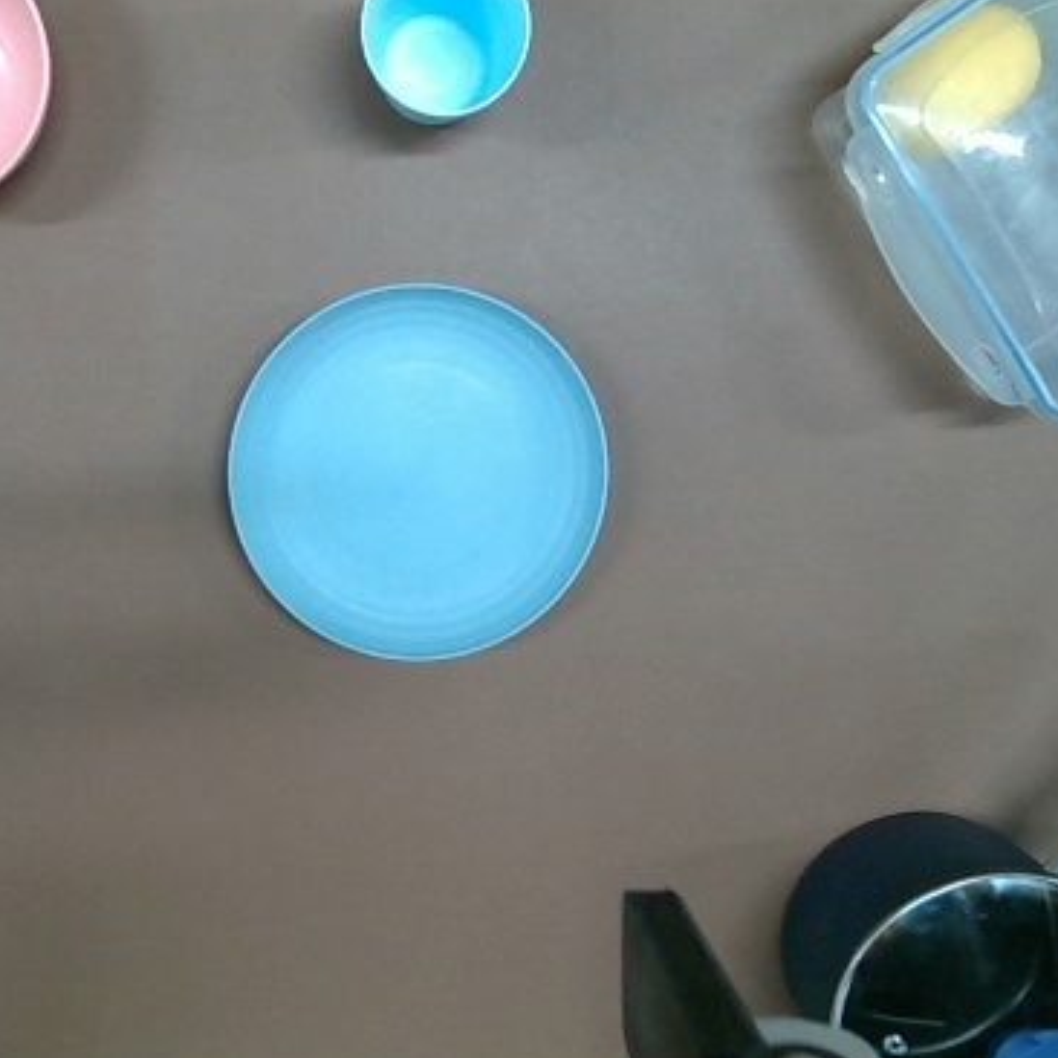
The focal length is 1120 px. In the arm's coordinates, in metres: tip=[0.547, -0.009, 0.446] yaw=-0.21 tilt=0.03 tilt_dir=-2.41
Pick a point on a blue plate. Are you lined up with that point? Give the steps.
Blue plate: pixel (423, 472)
Spot straight below the gripper: (356, 499)
Gap right in the picture ≈ 0.036 m
Gap up in the picture ≈ 0.014 m
Picture right, in the arm's axes = (cos(yaw), sin(yaw)) = (cos(-0.21), sin(-0.21)) = (0.978, -0.208)
Picture up, in the arm's axes = (-sin(yaw), cos(yaw)) = (0.208, 0.978)
Move = gap right × picture right + gap up × picture up = 0.036 × (0.978, -0.208) + 0.014 × (0.208, 0.978) = (0.038, 0.006) m
Target = tip + move = (0.547, -0.009) + (0.038, 0.006) = (0.585, -0.003) m
Distance to move = √(0.038² + 0.006²) = 0.038 m
Lined up (within 0.02 m)? 0.038 ≥ 0.02, so no
